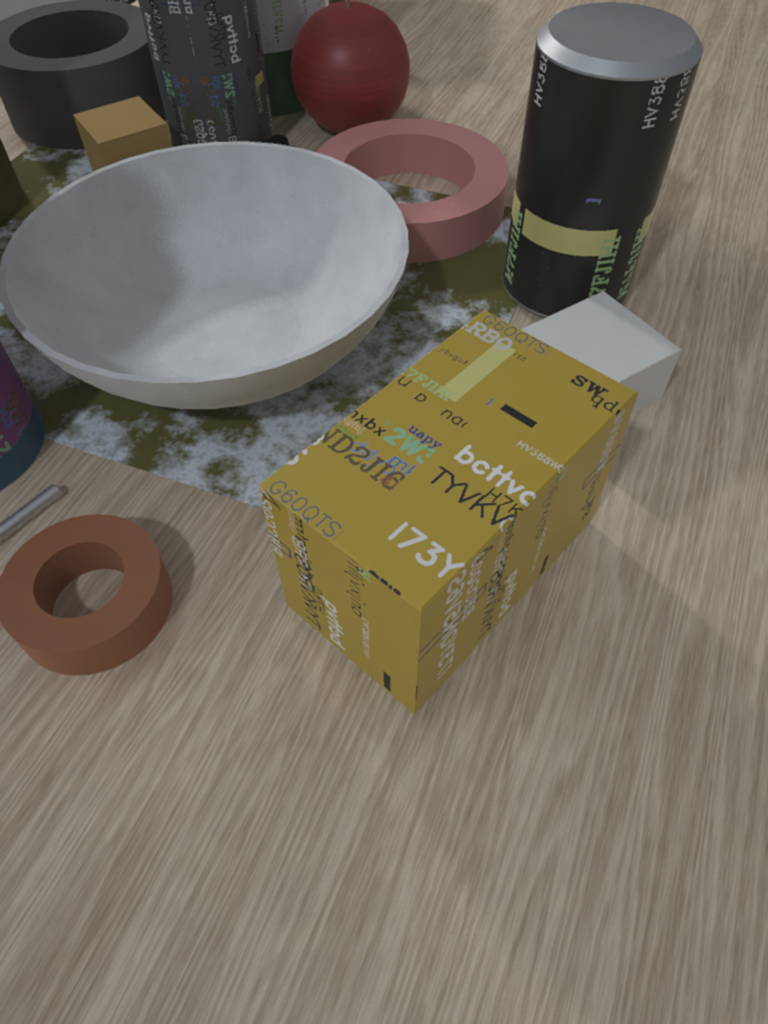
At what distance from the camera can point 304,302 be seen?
14.85 inches

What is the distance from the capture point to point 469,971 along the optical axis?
0.207 meters

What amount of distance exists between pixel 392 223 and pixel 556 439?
0.168 m

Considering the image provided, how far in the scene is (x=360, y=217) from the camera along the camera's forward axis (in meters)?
0.366

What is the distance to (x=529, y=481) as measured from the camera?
218 mm

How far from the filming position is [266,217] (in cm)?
39.2

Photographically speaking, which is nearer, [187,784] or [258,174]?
[187,784]

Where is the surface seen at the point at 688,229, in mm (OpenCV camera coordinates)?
(176, -163, 422)

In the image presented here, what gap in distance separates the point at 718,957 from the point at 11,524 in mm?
288

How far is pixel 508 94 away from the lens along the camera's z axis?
1.718 ft

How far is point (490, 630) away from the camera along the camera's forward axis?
0.882 feet

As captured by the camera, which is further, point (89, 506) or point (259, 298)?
point (259, 298)

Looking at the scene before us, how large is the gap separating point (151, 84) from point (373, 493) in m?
0.411

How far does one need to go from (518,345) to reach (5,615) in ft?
0.662

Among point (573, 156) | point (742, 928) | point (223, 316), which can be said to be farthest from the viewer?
point (223, 316)

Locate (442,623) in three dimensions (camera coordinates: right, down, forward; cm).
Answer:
(1.7, 3.3, 21.4)

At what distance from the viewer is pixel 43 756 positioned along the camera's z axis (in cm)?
24.4
